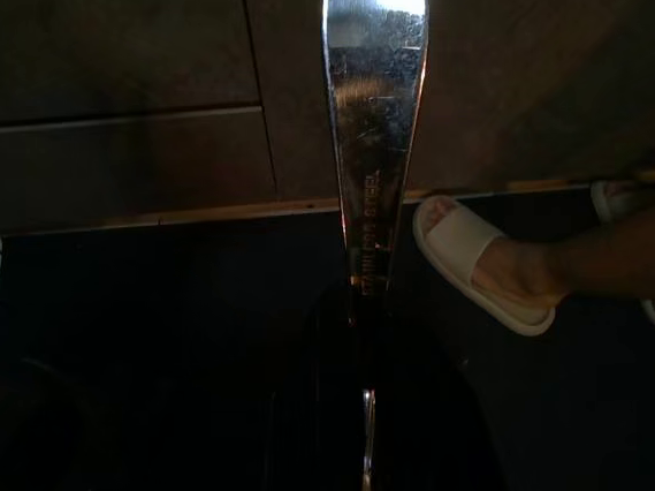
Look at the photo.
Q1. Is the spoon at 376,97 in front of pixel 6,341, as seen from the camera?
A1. Yes.

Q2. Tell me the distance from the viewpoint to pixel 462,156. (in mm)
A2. 629 mm.

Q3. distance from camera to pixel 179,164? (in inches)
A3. 22.2 in.

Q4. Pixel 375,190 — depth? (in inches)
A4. 2.9 in.

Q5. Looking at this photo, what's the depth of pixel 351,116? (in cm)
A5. 6.9 cm.

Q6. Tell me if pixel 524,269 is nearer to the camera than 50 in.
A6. Yes.

